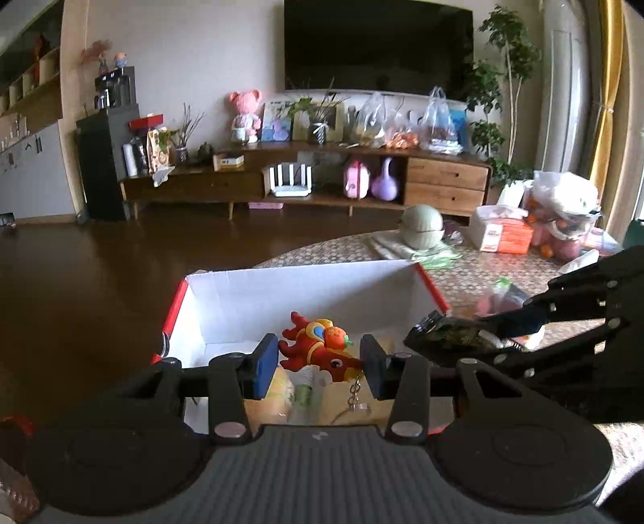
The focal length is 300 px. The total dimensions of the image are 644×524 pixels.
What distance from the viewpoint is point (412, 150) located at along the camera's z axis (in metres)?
1.566

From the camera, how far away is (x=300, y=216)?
76.25 inches

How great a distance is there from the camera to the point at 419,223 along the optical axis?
52.7 centimetres

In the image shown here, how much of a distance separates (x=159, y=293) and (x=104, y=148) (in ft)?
4.309

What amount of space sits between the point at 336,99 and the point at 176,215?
1.367 metres

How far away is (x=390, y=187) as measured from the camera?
1634 mm

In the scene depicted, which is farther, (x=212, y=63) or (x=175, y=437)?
(x=212, y=63)

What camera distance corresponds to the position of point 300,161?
1797mm

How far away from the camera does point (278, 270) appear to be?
0.326m

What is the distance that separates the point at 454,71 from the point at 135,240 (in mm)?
2277

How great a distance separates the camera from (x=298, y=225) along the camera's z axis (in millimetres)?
1819

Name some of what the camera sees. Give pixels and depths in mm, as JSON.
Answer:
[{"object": "yellowish bread packet", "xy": [282, 387], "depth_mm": 265}, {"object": "green lidded pot", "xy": [423, 230], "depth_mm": 526}, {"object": "red plush toy", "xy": [318, 347], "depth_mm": 135}]

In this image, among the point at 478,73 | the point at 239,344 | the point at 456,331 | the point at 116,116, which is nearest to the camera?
the point at 456,331

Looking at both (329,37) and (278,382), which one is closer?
(278,382)

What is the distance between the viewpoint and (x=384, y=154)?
152.5 centimetres

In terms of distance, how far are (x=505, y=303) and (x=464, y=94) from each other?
63.88 inches

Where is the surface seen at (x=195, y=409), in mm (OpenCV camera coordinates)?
(-128, 146, 271)

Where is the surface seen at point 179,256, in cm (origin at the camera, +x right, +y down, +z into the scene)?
(-78.4, -7.1, 156.6)
